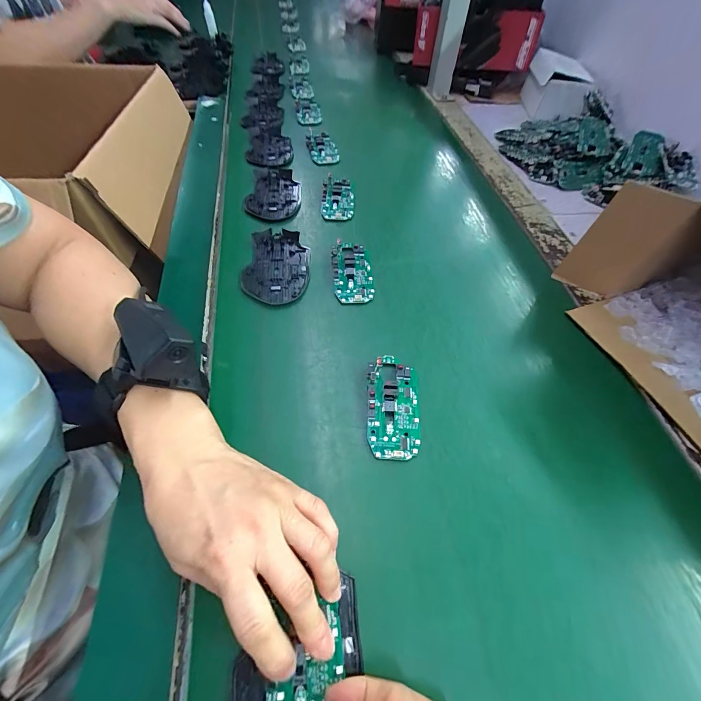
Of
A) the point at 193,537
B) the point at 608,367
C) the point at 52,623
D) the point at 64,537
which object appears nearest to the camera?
the point at 193,537

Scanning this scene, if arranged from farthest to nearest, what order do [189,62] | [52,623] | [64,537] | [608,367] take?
[189,62], [608,367], [64,537], [52,623]

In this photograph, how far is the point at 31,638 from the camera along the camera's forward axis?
0.25 meters

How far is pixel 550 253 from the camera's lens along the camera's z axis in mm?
425

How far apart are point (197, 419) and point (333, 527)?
0.383ft

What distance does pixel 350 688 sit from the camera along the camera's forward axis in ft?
0.62

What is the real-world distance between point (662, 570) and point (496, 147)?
0.57m

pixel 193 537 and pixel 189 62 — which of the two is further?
pixel 189 62

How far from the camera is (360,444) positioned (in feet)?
0.94

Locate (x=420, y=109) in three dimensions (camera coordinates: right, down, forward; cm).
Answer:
(11.9, -40.9, 57.6)

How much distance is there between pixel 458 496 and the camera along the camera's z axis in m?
0.27

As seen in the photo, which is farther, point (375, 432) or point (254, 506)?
point (375, 432)

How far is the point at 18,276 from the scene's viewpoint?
0.787ft

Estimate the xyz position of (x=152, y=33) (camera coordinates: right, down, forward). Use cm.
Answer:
(-31.4, -50.4, 53.9)

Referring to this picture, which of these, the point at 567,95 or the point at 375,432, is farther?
the point at 567,95

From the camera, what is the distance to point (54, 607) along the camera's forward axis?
26.4 centimetres

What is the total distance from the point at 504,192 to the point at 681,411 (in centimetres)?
34.4

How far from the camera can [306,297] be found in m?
0.37

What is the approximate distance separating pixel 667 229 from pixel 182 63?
0.72 metres

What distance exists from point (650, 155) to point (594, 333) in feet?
1.13

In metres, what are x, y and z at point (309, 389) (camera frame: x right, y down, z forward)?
(-0.038, 0.036, 0.313)

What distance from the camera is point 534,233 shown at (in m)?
0.45

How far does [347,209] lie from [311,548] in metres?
0.40
